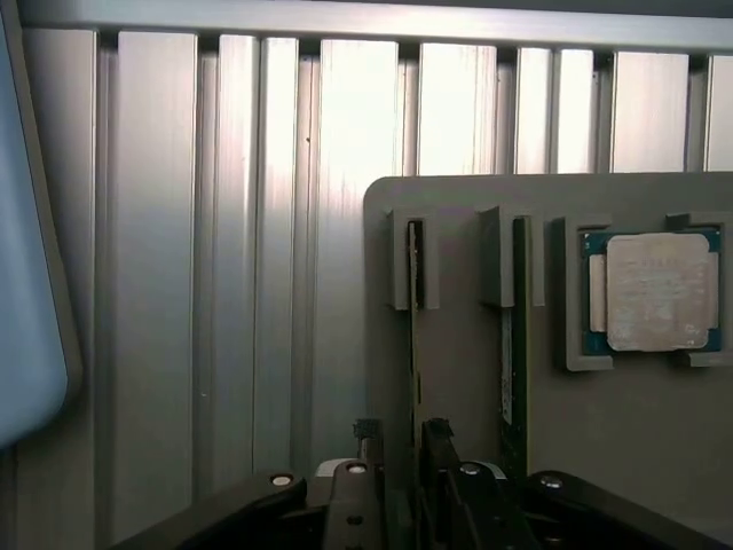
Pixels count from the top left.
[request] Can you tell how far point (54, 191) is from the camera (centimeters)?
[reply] About 17.6 cm.
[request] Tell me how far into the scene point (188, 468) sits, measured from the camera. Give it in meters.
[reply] Close to 0.180 m.
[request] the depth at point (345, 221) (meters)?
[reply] Looks like 0.180 m.
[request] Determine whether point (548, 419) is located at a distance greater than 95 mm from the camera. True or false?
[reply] true
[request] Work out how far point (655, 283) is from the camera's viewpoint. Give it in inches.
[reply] Depth: 6.4 in.
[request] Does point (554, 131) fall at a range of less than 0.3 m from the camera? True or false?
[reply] true
